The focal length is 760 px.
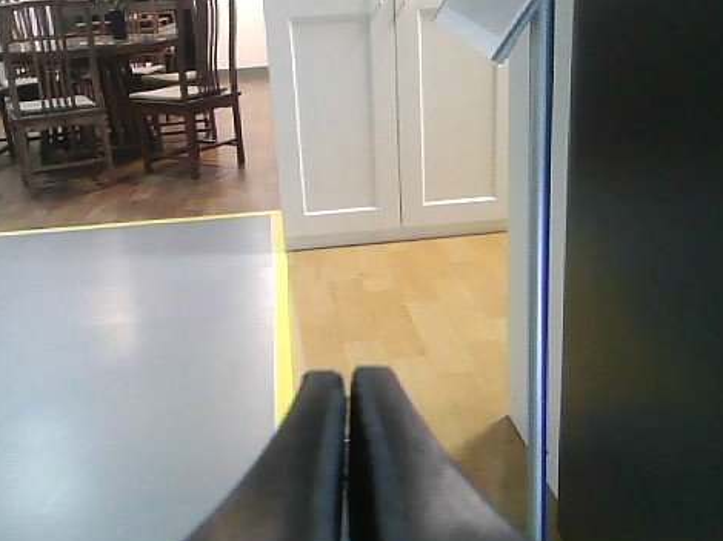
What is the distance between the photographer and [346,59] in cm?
236.6

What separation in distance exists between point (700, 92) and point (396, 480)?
792 mm

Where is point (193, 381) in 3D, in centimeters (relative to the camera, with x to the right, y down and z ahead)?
(-39.7, 26.4, 178.6)

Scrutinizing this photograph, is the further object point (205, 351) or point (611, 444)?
point (205, 351)

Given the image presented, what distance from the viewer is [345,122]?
2438 millimetres

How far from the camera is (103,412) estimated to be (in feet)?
5.61

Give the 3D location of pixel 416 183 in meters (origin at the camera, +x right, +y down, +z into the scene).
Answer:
(0.181, -0.288, 2.518)

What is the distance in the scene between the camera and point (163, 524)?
1.34 meters

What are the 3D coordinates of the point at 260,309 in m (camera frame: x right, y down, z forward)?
(-0.281, 0.111, 2.096)

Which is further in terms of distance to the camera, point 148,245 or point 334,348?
point 148,245

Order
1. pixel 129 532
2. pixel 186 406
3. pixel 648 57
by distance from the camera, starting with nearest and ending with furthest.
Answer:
1. pixel 648 57
2. pixel 129 532
3. pixel 186 406

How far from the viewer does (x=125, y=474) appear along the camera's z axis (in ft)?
4.93

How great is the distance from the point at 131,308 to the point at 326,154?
31.50 inches

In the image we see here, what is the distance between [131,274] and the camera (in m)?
2.41

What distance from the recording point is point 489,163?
2547mm

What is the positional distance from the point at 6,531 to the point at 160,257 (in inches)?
52.00

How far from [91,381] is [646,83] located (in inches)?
57.24

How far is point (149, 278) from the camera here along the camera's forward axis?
2.36 meters

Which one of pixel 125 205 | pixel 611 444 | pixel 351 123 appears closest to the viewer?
pixel 611 444

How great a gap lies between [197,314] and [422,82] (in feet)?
3.37

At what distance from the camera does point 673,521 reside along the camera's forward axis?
0.92 m

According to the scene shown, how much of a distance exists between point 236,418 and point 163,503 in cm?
25.9

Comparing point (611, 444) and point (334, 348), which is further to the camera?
point (334, 348)
